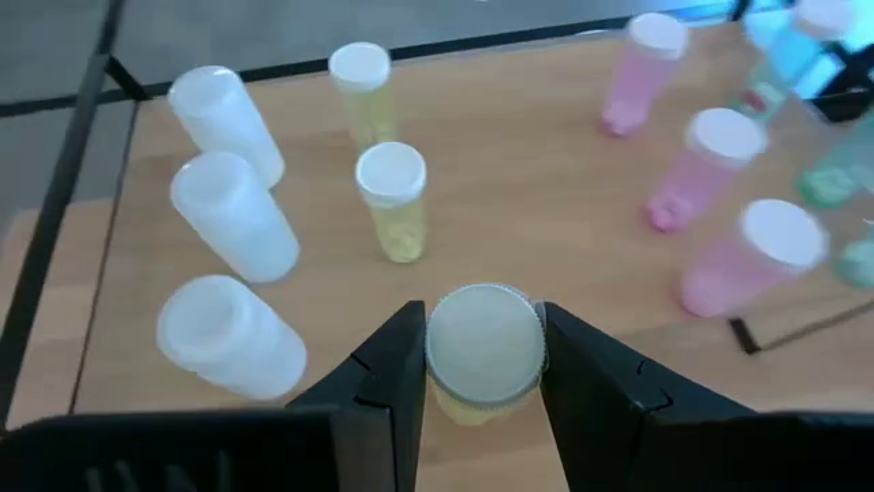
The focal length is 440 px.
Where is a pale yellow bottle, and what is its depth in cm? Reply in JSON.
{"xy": [389, 168], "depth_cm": 17.2}
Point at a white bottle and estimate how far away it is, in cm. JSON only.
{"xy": [226, 339], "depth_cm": 14.0}
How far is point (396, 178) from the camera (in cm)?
17.1
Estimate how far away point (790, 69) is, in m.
0.23
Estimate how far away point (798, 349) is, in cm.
34.3
